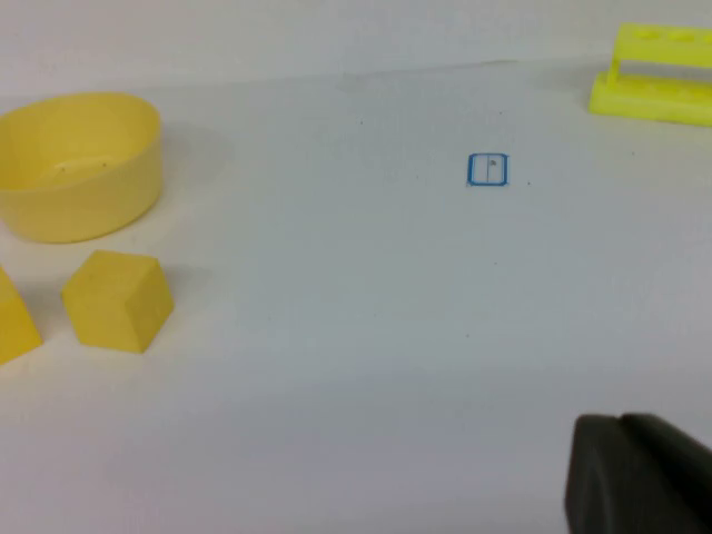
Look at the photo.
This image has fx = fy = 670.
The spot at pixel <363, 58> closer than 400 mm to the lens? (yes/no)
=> no
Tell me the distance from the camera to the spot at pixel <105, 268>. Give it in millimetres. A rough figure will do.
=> The distance from the camera to the spot at pixel <105, 268> comes out to 354 mm.
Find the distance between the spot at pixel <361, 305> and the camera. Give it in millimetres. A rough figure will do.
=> From the viewpoint of this photo, the spot at pixel <361, 305> is 380 mm away.
